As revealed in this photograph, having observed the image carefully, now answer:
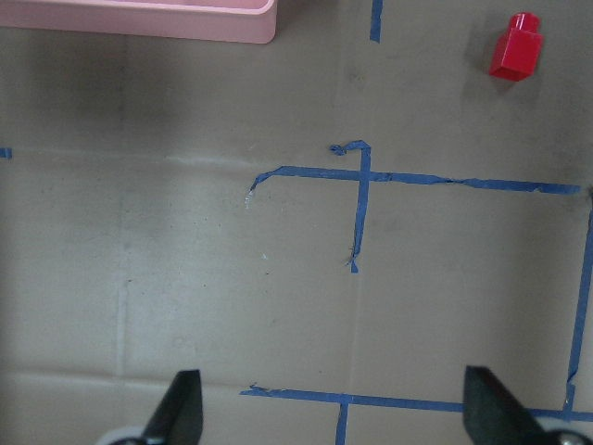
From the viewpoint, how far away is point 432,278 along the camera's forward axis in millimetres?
447

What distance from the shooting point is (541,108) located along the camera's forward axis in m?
0.429

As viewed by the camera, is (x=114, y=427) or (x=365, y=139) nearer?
(x=365, y=139)

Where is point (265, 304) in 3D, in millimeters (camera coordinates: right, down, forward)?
(-34, 85, 454)

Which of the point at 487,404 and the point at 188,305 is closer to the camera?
the point at 487,404

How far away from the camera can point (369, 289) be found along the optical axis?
45.0cm

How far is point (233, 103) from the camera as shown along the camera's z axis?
436 millimetres

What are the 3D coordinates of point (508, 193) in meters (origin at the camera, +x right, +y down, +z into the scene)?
(0.214, -0.031, 0.438)

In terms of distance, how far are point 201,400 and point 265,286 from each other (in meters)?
0.303

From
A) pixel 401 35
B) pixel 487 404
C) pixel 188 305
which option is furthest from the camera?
pixel 188 305

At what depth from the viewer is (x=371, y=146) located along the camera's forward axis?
43.7cm

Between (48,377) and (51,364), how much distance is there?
0.050 ft

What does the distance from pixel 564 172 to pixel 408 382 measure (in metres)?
0.269

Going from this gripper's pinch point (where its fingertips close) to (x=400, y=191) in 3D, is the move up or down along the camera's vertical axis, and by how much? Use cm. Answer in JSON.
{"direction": "up", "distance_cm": 9.1}

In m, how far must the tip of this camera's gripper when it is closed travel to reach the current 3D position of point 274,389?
0.326

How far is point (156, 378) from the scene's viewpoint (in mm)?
463

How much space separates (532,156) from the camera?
1.423 ft

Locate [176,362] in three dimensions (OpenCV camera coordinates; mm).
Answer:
(-130, 149, 461)

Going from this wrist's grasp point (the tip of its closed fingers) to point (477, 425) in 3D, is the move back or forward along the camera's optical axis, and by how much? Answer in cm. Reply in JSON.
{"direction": "back", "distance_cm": 2.6}

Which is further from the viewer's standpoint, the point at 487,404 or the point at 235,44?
the point at 235,44

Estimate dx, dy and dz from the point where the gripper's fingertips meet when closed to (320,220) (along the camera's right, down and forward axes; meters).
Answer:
(0.011, -0.062, 0.284)

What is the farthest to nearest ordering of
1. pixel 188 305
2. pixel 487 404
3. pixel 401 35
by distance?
pixel 188 305
pixel 401 35
pixel 487 404

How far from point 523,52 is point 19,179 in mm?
514

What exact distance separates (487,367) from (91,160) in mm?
468

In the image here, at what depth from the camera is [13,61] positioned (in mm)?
438

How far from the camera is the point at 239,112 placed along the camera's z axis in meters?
0.437

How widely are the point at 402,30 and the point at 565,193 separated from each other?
9.19 inches
